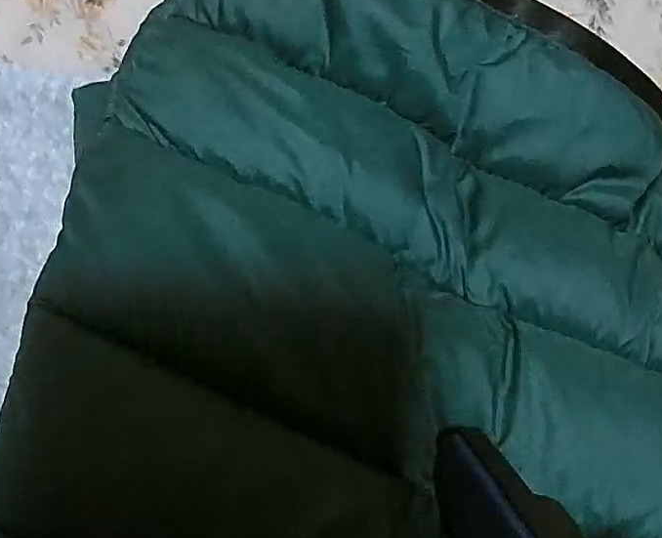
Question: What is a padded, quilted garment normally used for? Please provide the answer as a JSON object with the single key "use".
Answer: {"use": "keeping the wearer warm"}

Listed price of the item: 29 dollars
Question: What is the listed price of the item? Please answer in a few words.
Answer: 29 dollars

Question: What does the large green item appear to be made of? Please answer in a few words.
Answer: Smooth, padded synthetic fabric

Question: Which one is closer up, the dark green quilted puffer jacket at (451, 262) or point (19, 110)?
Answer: The dark green quilted puffer jacket at (451, 262) is nearer the lens.

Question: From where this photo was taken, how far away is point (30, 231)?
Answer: About 18.8 cm.

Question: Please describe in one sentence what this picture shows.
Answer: The picture shows a green quilted, padded item lying over a pale surface and a floral-patterned fabric, with a dark gripper part visible at the bottom edge.

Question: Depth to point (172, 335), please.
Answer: 11.1 cm from the camera.

